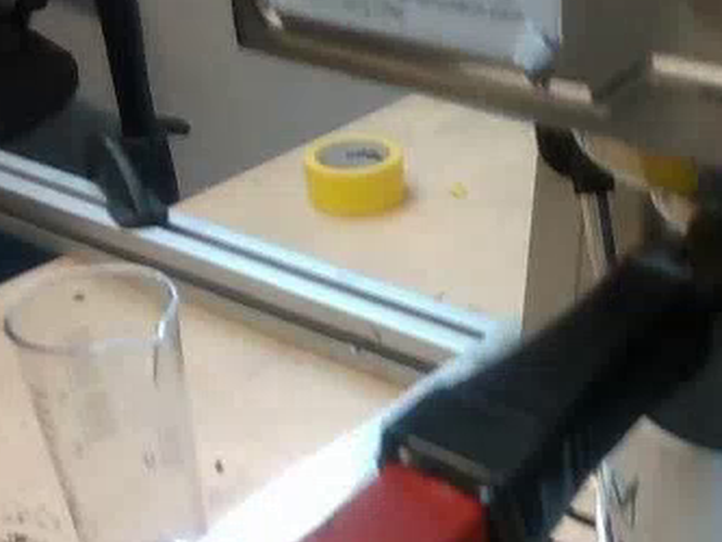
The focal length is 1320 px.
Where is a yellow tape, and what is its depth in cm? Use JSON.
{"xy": [352, 170], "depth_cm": 73.2}
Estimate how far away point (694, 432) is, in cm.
29.0
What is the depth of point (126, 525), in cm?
44.3
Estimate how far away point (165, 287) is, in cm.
42.9
